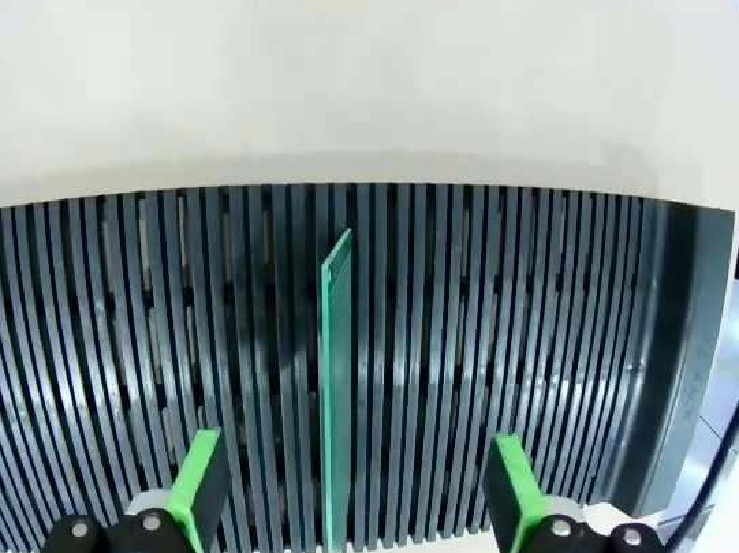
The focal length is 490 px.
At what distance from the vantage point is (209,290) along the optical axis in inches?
7.21

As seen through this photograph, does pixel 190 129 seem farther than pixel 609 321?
No

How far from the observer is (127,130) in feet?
0.582

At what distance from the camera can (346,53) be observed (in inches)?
7.49

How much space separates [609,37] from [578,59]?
28 mm

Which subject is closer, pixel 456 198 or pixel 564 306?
pixel 456 198

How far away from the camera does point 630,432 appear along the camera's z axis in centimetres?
24.0

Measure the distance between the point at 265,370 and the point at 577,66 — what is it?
8.06 inches

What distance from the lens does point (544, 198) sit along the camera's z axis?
20.1 centimetres

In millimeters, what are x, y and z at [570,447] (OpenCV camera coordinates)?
(108, 89, 235)

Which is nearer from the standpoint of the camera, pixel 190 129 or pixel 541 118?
pixel 190 129

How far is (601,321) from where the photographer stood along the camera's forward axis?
0.722 feet

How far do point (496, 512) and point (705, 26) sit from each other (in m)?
0.303

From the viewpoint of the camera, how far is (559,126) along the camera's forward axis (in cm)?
21.8

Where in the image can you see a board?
[338,363]

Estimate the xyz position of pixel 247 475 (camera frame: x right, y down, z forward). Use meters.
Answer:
(-0.055, 0.090, 0.205)

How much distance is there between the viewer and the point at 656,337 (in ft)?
0.738

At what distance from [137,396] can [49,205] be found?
8.5cm
